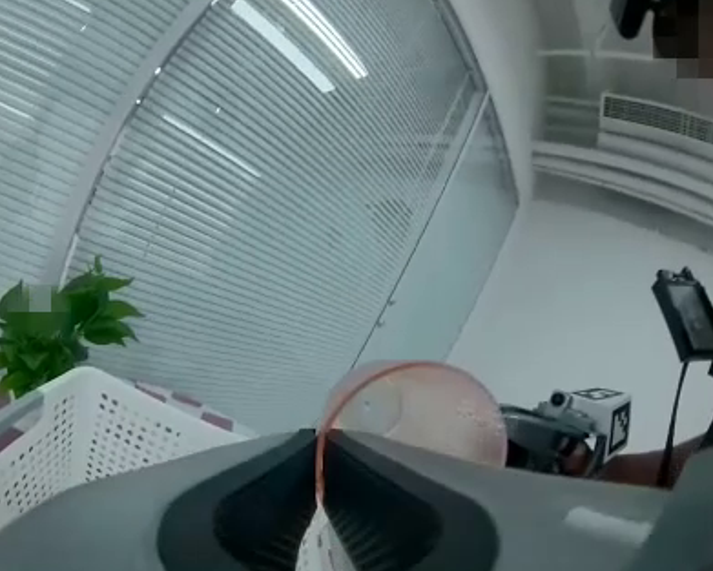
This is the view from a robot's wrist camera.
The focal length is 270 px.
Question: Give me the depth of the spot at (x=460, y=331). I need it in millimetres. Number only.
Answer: 2049

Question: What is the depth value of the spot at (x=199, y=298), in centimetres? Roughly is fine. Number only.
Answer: 63

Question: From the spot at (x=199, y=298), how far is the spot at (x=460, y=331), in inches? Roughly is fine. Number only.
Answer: 74

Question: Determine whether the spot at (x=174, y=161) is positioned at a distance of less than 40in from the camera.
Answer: Yes.

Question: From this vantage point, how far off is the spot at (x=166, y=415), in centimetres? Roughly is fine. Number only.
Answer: 28

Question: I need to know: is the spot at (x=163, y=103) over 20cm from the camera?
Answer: Yes.

